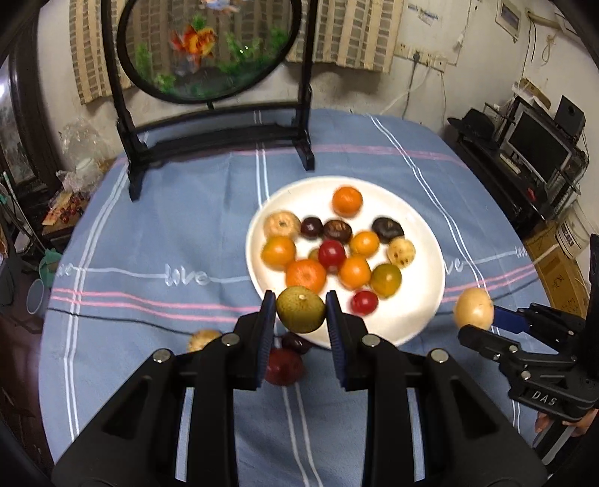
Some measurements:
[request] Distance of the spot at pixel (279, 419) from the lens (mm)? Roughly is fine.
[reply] 174 mm
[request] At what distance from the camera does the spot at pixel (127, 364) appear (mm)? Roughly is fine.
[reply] 178 mm
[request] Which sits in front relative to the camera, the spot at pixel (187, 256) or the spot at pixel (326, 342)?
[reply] the spot at pixel (326, 342)
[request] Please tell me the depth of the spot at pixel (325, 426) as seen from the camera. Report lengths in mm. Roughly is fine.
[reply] 171 mm
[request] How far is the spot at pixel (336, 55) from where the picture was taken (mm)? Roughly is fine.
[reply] 707 mm
